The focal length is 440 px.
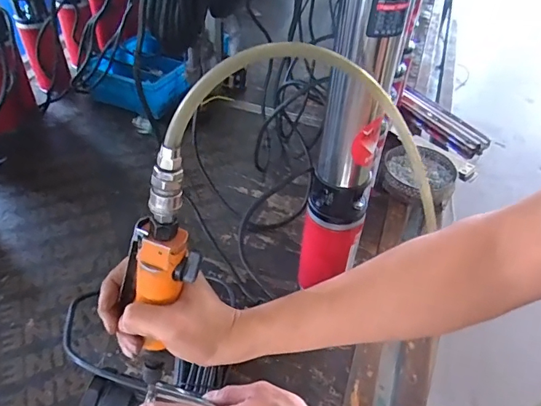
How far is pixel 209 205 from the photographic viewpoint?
2.620ft

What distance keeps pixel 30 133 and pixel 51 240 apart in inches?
12.21

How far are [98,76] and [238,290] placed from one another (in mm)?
641

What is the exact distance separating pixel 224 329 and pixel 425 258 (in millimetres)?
182

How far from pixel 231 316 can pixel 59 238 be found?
1.545ft

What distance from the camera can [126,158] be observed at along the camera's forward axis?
0.890m

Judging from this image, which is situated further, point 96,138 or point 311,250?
point 96,138

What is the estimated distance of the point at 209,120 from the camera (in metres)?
0.975

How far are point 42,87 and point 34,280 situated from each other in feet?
1.957

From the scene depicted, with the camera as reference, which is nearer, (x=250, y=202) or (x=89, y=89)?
(x=250, y=202)

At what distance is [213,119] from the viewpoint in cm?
98.1

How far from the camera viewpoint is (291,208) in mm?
812

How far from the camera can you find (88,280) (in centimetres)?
67.1

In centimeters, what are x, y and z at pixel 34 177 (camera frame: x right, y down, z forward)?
(-46.5, -5.0, 85.6)

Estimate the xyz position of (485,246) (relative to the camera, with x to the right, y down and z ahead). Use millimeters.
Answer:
(176, 35, 356)

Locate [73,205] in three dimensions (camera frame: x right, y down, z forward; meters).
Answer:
(-0.358, 0.005, 0.791)

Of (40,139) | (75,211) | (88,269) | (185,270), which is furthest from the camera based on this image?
(40,139)

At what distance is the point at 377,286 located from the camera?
0.370 meters

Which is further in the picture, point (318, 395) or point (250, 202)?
point (250, 202)

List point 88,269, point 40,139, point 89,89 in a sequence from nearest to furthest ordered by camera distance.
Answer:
point 88,269, point 40,139, point 89,89

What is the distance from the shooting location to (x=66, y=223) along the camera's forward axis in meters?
0.754

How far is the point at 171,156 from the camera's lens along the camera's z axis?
29.7 centimetres

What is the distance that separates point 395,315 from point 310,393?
24.4cm
